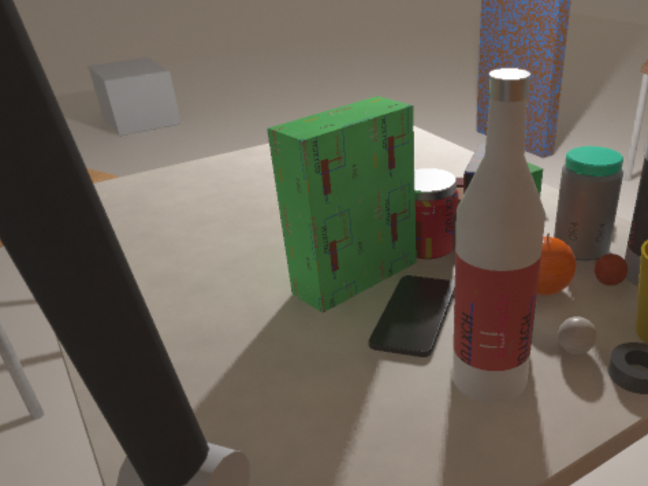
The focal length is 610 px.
Depth check: which is nearer the camera, the spot at pixel (52, 282) or the phone at (413, 316)? Format: JSON Answer: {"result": "spot at pixel (52, 282)"}
What distance is the jar at (588, 200) from the camera at, in mm? Format: JSON Answer: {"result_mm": 733}
Check whether the distance from the camera to the bottle at (498, 253) exceeds 300 millimeters. Format: JSON Answer: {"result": true}
What's the range from the camera to the spot at pixel (401, 222), in mm? Format: JSON Answer: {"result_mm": 767}
closer to camera: the spot at pixel (361, 270) or the spot at pixel (136, 206)? Format: JSON Answer: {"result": "spot at pixel (361, 270)"}
Say the depth of the spot at pixel (291, 166). Give it in mm. Format: JSON Answer: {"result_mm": 664}
Find the distance between the bottle at (498, 253) and the spot at pixel (511, 297). Give it in mm. Format: JSON Answer: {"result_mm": 46}
